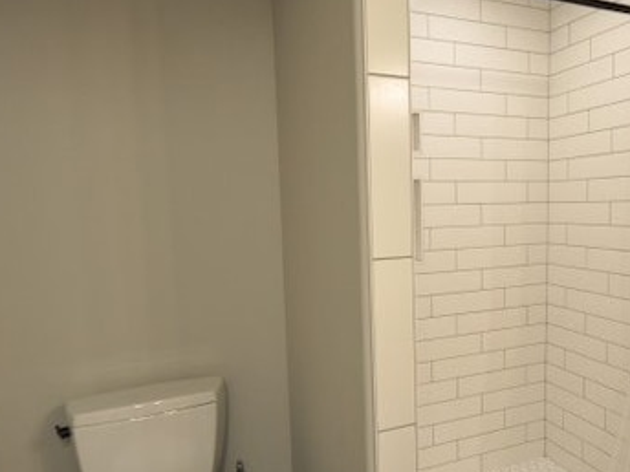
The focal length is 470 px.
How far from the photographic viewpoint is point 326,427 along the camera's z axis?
57.5 inches

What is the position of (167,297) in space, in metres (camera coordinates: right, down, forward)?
(-0.52, 0.23, 1.94)

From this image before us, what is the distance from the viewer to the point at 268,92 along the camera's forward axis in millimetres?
1953

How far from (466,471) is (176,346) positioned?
1450 millimetres

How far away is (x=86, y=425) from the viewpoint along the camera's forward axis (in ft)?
5.67

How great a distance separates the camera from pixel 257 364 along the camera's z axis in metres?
2.01

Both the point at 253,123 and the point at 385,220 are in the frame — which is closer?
the point at 385,220

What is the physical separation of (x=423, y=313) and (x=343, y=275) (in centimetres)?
101

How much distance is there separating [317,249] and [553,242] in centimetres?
136

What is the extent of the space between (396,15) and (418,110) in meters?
1.03

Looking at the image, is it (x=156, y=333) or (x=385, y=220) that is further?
(x=156, y=333)

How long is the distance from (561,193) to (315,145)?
1.37m

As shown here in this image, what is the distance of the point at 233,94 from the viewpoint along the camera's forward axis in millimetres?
1931

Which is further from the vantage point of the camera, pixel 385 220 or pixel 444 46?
pixel 444 46

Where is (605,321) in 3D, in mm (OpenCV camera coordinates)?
(1284, 378, 1862)

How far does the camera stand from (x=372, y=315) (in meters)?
1.06

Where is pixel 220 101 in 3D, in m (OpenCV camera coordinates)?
(-0.33, -0.52, 1.93)

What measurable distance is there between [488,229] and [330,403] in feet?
3.87

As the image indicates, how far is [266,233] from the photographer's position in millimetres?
1987

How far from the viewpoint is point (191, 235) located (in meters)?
1.94

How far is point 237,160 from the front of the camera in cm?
195
